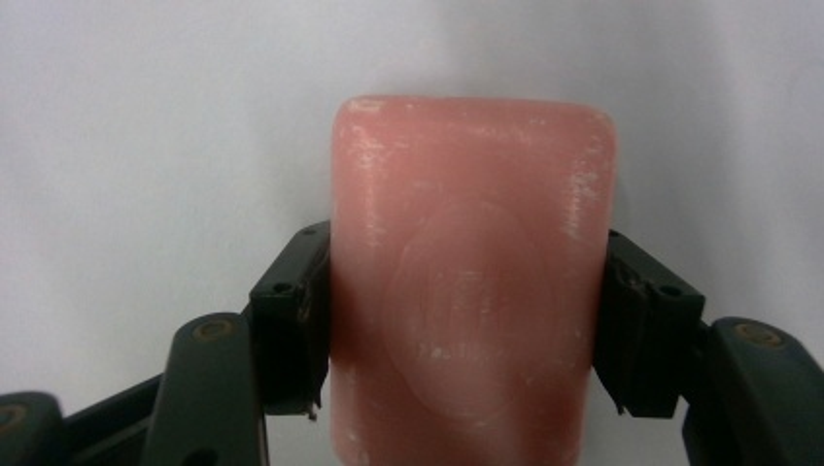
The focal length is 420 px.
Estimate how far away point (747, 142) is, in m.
0.103
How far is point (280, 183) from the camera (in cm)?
10.4
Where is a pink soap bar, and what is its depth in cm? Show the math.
Pixel: (473, 179)
Edge pixels: (332, 280), (599, 285)
Span in the image = sqrt((599 - 332)^2 + (285 - 280)^2) = 267 px
True span ≈ 4.5 cm
Distance from the camera = focal length * true span / span in the image = 420 * 4.5 / 267 = 7.1 cm
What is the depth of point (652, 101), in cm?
10.1
